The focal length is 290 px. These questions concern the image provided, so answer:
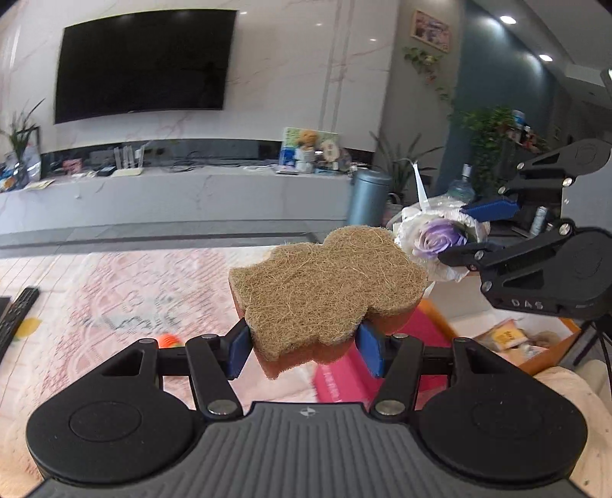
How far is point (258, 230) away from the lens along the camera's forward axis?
1.715 m

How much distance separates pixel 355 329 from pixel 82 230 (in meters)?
1.962

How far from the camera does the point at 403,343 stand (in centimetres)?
9.5

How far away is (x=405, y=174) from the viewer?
6.619 feet

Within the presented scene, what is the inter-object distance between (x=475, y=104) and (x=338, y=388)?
288.2 centimetres

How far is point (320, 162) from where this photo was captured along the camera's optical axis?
189.0 centimetres

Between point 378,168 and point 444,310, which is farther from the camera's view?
point 378,168

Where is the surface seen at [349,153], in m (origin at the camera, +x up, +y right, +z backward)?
(0.777, 0.311, -2.021)

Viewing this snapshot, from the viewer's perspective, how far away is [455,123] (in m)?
2.123

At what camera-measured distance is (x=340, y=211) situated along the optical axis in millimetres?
1946

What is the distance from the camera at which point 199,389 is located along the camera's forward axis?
67mm

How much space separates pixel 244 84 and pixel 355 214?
112.7 cm

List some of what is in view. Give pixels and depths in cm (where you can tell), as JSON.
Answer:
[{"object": "orange-rimmed box", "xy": [553, 357]}, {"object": "flower", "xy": [440, 238], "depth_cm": 18.6}, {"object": "red box", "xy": [344, 379], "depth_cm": 24.5}, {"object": "bear-shaped scrub sponge", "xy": [325, 287], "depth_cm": 14.3}, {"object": "pink lace tablecloth", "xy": [115, 291]}]

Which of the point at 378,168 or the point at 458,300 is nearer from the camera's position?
the point at 458,300

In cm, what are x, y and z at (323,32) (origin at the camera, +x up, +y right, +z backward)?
(153.2, 10.9, -150.7)

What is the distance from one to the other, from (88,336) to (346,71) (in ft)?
6.803

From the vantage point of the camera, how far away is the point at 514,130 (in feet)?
6.671

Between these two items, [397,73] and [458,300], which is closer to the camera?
[458,300]
